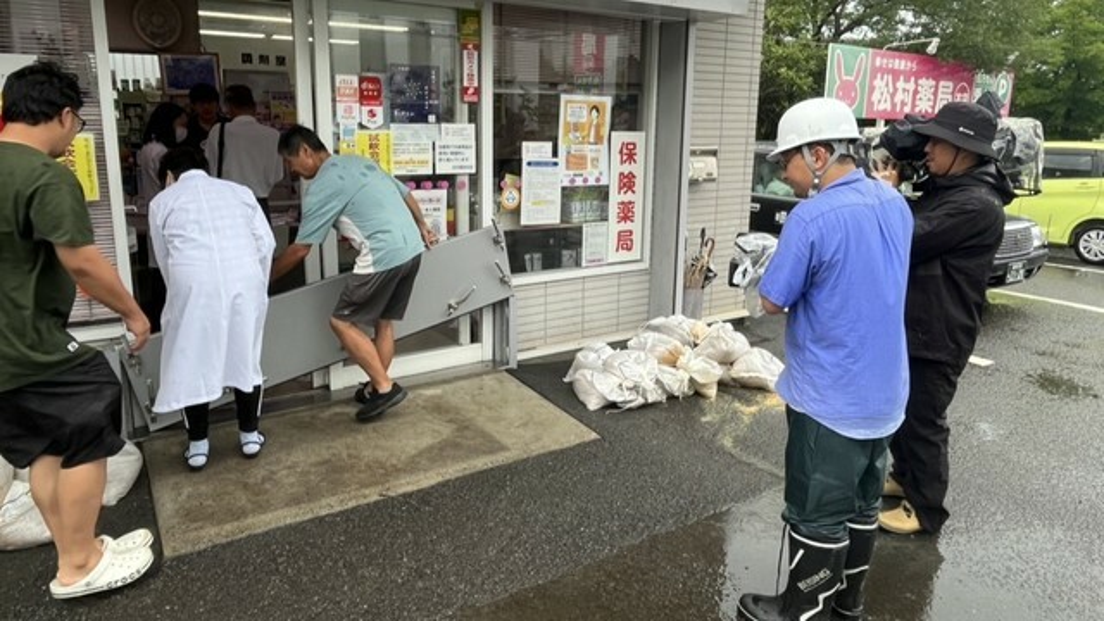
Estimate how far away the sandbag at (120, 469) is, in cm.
362.8
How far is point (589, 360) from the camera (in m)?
5.21
